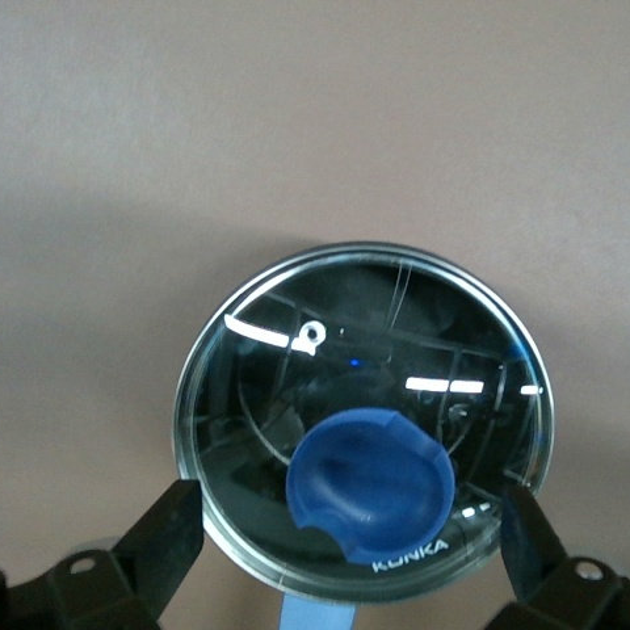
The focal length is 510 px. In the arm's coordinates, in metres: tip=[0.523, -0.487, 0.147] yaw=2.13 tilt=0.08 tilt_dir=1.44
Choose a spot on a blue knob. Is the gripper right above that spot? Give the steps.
Blue knob: pixel (369, 475)
Where the gripper would land: (352, 483)
Offset right in the picture ≈ 0.006 m
Offset up in the picture ≈ 0.002 m
Picture right, in the arm's axes = (cos(yaw), sin(yaw)) = (cos(2.13), sin(2.13)) = (-0.531, 0.848)
Picture up, in the arm's axes = (-sin(yaw), cos(yaw)) = (-0.848, -0.531)
Move = offset right · picture right + offset up · picture up = 0.006 · (-0.531, 0.848) + 0.002 · (-0.848, -0.531) = (-0.005, 0.004) m
Target = tip + move = (0.523, -0.487) + (-0.005, 0.004) = (0.518, -0.483) m
Distance to move = √((-0.005)² + 0.004²) = 0.006 m
Lined up (within 0.02 m)? 0.006 < 0.02, so yes
